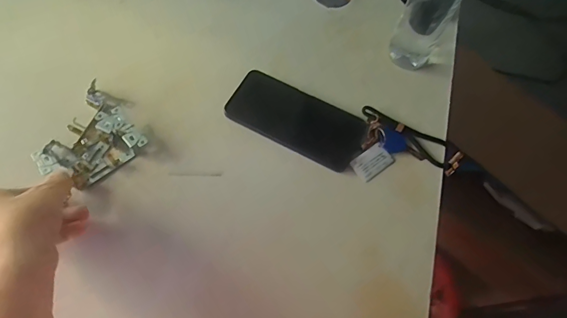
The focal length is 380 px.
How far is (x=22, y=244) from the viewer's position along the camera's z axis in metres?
0.276

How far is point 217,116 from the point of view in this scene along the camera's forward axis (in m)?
0.467

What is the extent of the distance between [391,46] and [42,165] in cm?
45.5

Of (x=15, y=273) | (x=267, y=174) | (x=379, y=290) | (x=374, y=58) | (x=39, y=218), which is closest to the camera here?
(x=15, y=273)

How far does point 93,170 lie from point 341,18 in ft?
1.273

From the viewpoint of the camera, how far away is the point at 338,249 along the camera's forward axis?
409 millimetres

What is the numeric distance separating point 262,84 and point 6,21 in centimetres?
36.1

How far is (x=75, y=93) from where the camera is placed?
0.462 metres

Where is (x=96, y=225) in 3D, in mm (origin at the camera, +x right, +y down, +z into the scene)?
(-199, 70, 403)

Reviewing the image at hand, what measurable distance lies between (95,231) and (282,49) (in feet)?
1.065

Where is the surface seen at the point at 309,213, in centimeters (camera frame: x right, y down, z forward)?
(2.9, 6.1, 42.3)

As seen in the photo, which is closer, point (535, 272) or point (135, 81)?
point (135, 81)

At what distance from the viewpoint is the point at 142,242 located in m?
0.399

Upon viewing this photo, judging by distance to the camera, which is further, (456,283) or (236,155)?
(456,283)

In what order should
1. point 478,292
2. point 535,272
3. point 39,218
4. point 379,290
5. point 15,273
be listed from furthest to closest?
point 478,292, point 535,272, point 379,290, point 39,218, point 15,273

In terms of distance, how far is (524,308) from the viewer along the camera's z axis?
911 mm

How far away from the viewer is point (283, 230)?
41.9 centimetres

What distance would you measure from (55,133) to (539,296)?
1018 millimetres

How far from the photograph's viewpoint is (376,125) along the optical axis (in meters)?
0.467

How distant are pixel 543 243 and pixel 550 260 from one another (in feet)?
0.145

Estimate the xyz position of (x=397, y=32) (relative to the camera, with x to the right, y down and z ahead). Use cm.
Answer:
(15.1, -16.7, 50.0)

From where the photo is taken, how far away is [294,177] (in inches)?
17.17

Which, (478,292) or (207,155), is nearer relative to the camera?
(207,155)
